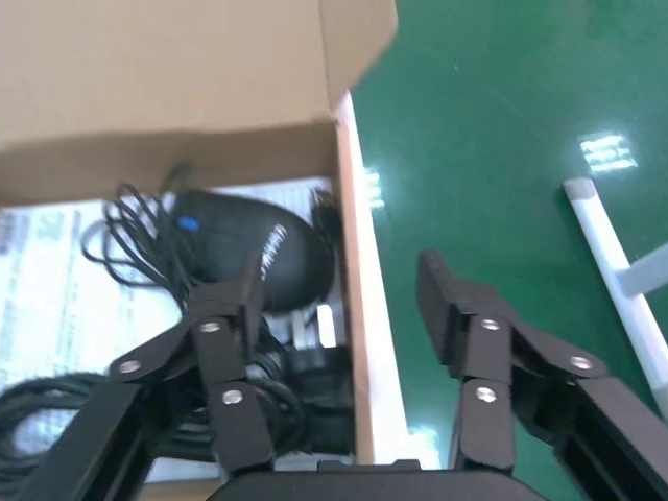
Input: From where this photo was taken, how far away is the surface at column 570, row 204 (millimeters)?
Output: 1073mm, roughly.
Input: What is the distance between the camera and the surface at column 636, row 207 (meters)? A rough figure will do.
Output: Its depth is about 1.07m.
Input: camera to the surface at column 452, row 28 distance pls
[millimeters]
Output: Close to 1242mm.
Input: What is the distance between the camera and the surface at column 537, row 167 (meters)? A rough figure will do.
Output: Approximately 1.10m.
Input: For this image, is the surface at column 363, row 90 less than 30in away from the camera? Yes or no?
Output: no
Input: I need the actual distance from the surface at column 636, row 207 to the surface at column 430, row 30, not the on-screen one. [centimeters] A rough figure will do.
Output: Somewhere around 68cm.
